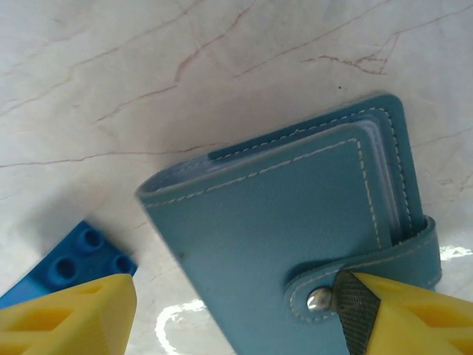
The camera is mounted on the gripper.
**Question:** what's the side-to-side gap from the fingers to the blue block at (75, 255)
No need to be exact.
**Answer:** 6 cm left

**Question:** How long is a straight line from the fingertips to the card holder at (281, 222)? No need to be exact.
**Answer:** 3 cm

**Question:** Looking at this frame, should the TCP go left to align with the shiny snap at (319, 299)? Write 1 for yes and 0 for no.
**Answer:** 0

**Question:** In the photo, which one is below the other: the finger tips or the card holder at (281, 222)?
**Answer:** the finger tips

